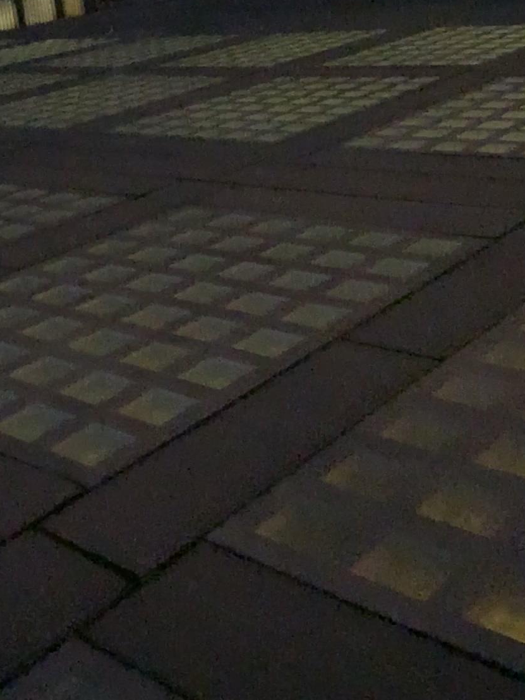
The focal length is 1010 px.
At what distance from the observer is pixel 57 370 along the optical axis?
3360mm

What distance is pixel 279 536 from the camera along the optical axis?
93.2 inches

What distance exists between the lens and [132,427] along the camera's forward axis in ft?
9.63

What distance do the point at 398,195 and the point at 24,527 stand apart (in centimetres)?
291

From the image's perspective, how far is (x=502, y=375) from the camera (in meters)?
3.02

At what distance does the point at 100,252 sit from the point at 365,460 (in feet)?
7.24

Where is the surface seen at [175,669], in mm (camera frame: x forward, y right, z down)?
(1973, -169, 617)

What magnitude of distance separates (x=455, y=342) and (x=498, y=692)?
5.11 ft

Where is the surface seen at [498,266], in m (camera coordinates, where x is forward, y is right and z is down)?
(3.84, 0.88, -0.31)

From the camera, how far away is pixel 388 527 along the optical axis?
2.37 meters

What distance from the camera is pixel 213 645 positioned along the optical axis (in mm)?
2028

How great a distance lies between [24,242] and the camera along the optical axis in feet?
15.5

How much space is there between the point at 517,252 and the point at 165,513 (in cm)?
206

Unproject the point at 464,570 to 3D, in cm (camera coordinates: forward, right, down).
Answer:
(220, 43, 46)

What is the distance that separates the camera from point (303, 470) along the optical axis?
2.63 meters

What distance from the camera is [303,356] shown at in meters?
3.27
